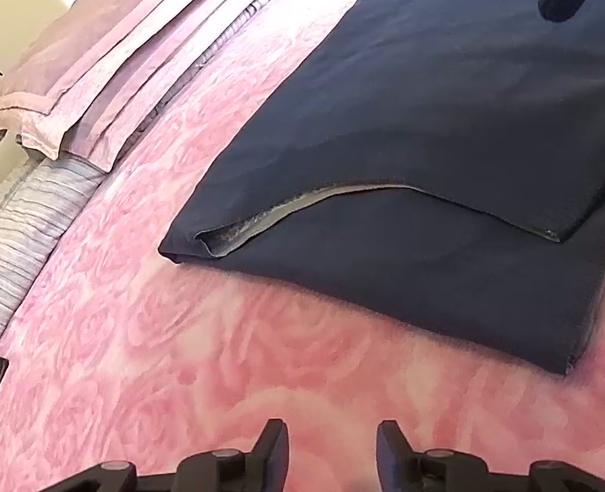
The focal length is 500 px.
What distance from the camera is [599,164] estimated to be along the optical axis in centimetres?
18.3

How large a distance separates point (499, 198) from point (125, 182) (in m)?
0.623

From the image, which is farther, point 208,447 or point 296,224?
point 296,224

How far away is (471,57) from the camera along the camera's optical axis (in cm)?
28.2

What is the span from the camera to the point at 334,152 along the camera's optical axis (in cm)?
30.3

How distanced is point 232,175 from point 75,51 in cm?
61.7

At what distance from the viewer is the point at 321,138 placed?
0.321 m

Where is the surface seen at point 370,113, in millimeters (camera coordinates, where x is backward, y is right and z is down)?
(-305, 41, -84)

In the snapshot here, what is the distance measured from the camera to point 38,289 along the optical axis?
686mm

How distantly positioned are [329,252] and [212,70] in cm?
66.9

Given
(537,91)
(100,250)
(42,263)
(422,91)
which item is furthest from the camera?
(42,263)

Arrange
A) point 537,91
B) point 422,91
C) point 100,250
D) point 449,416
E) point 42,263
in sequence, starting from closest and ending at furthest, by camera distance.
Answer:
point 449,416, point 537,91, point 422,91, point 100,250, point 42,263

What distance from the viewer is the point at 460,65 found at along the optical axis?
0.284m

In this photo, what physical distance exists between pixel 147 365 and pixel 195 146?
0.347m

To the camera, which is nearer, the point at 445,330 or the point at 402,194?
the point at 445,330

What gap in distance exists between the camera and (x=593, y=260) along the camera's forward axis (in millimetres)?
164

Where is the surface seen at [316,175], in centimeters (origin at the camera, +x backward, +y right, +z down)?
(-30.2, 0.8, -4.3)

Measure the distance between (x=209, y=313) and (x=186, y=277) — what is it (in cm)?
7.2

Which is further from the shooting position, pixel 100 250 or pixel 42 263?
pixel 42 263

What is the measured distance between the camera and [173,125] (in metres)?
0.742

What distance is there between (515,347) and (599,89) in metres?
0.139

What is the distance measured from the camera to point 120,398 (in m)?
0.326

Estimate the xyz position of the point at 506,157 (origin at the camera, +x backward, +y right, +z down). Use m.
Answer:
(-0.216, 0.093, -0.043)
